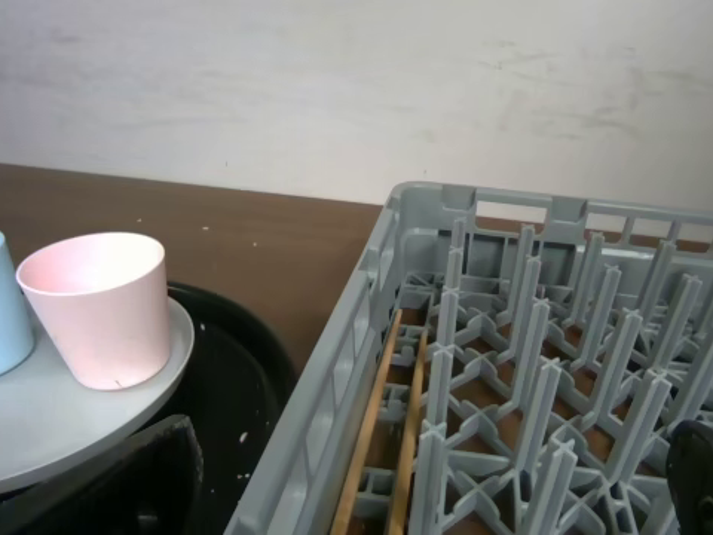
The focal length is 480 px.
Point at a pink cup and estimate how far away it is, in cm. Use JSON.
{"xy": [119, 297], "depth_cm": 27.5}
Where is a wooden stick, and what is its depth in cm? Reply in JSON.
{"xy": [346, 503], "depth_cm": 24.3}
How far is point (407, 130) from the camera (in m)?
0.584
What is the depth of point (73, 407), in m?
0.303
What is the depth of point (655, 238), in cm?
60.4
